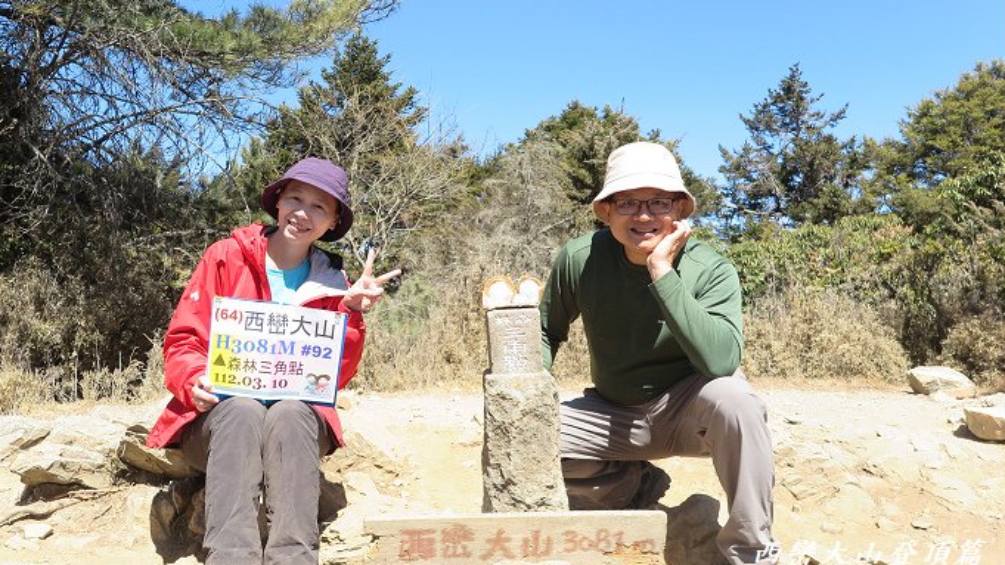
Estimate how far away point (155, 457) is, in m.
3.900
